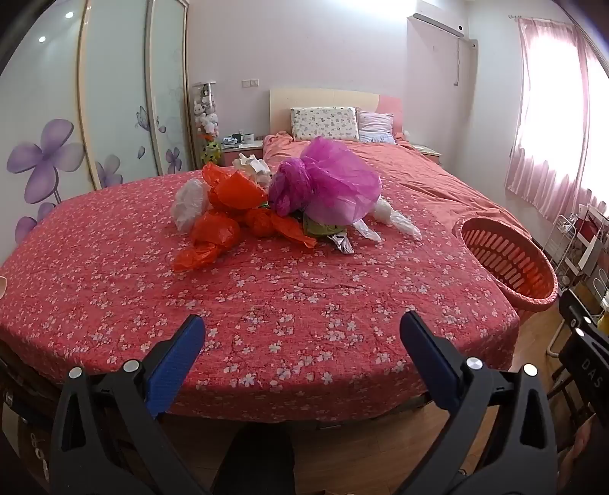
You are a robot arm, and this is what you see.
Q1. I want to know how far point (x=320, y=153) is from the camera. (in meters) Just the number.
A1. 0.275

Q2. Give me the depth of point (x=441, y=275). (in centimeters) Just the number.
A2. 23.2

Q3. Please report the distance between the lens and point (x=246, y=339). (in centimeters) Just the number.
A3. 17.0

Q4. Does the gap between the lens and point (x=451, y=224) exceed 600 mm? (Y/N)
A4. Y

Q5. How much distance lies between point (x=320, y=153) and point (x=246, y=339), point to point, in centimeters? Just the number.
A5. 22.7

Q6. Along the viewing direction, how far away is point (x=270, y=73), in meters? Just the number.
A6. 1.962

